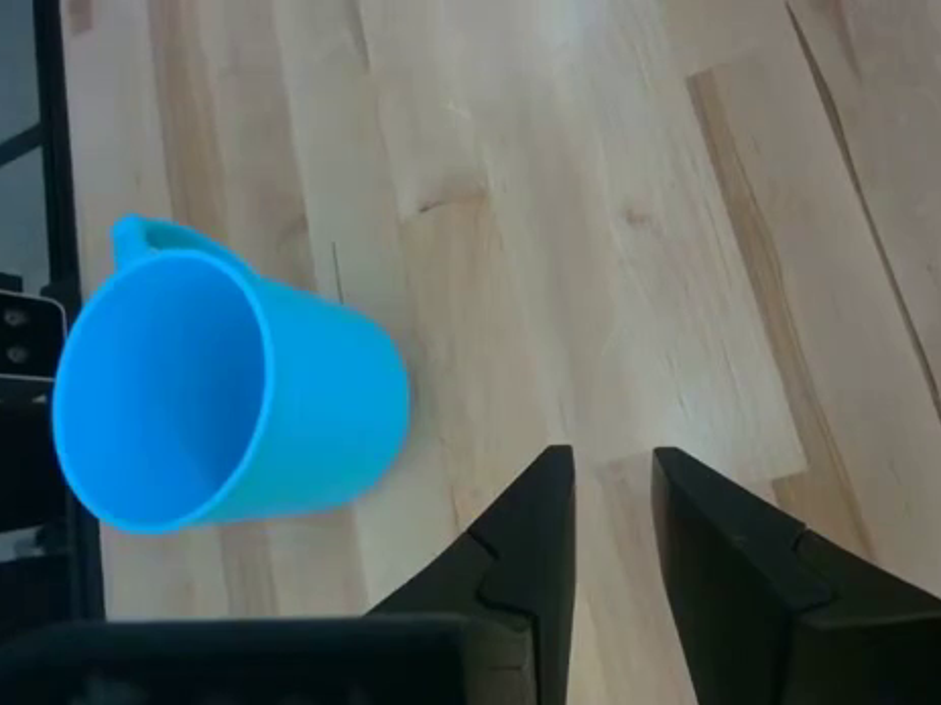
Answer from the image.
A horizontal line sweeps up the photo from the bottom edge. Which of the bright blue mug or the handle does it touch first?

The bright blue mug.

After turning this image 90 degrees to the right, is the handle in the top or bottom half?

Top.

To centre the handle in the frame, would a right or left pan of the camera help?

Left.

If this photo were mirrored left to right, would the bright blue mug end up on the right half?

Yes.

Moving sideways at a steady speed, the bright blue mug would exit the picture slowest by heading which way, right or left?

Right.

